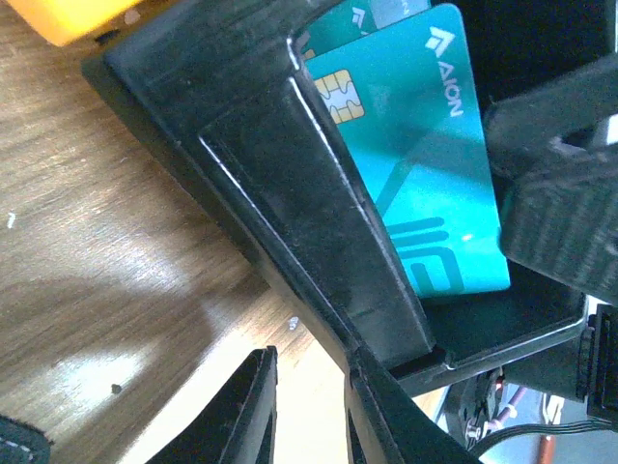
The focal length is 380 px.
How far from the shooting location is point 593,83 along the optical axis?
72 millimetres

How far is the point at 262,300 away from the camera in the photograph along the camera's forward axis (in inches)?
4.67

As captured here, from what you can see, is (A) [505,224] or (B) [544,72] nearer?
(A) [505,224]

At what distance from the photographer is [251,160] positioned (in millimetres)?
62

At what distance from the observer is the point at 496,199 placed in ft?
0.31

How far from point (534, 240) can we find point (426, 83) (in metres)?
0.04

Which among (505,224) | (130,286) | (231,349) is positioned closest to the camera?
(505,224)

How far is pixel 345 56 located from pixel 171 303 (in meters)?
0.07

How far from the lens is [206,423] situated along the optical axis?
60 mm

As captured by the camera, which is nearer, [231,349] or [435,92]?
[435,92]

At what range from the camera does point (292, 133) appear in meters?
0.06

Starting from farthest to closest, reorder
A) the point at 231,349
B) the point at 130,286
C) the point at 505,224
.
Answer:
the point at 231,349 → the point at 130,286 → the point at 505,224

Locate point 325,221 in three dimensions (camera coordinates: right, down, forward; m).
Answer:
(0.004, -0.003, 0.074)

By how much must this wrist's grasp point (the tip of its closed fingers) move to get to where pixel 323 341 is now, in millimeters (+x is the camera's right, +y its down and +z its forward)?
(3, -7, 3)

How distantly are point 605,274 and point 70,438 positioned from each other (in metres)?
0.11

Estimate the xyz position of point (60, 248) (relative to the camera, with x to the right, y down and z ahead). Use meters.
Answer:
(-0.049, 0.003, 0.075)

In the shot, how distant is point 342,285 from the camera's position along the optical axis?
3.39 inches

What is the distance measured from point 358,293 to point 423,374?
41mm

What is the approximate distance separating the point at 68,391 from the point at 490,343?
10.7cm

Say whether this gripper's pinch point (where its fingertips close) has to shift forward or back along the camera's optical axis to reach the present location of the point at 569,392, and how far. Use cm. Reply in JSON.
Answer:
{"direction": "forward", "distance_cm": 17.8}

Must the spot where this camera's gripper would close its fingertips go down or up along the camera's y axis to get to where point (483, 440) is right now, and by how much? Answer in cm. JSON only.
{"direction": "down", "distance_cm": 10.9}

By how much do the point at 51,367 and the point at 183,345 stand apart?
1.19 inches

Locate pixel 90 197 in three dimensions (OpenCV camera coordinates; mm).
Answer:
(-45, -8, 78)

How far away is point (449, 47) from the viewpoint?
0.07 meters

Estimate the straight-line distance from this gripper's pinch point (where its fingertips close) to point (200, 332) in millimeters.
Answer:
31

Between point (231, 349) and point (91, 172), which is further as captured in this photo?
point (231, 349)

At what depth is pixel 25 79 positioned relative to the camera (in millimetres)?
69
